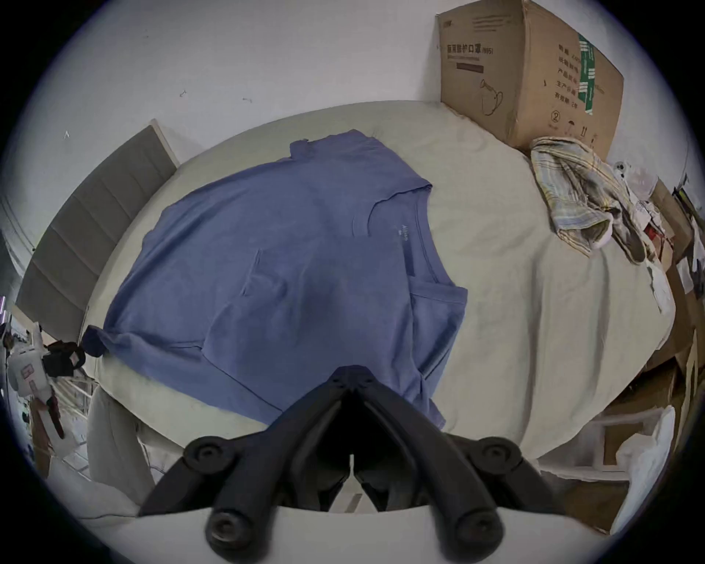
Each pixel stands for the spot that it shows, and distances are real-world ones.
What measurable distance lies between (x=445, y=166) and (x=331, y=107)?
794 millimetres

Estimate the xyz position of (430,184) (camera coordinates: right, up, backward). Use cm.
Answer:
(12.0, 15.1, -28.3)

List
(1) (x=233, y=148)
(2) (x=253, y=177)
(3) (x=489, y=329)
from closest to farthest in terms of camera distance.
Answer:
(3) (x=489, y=329) < (2) (x=253, y=177) < (1) (x=233, y=148)

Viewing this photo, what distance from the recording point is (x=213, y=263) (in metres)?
0.261

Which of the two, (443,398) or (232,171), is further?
(232,171)

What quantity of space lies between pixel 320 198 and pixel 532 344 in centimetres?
32.9

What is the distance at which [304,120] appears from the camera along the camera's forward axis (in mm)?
644

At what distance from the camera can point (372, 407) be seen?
2.88 inches

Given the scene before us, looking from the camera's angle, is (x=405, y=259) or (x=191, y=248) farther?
(x=191, y=248)

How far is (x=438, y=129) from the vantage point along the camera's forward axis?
437 millimetres

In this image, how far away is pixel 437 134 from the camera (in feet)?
1.345

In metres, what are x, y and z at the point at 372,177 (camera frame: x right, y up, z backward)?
(0.033, 0.174, -0.316)

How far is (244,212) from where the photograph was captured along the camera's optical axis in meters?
0.317

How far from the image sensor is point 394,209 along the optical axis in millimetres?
263

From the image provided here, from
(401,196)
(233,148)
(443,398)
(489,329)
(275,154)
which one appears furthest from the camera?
(233,148)

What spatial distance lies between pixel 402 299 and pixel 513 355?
0.388 feet

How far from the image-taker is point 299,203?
0.302 m

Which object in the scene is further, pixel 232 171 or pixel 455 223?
pixel 232 171

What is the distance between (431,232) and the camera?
235 millimetres

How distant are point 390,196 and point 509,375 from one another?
0.262m

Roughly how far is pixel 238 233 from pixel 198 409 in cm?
25.0

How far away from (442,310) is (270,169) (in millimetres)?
439

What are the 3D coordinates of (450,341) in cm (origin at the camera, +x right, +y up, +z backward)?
(8.4, -5.0, -16.1)
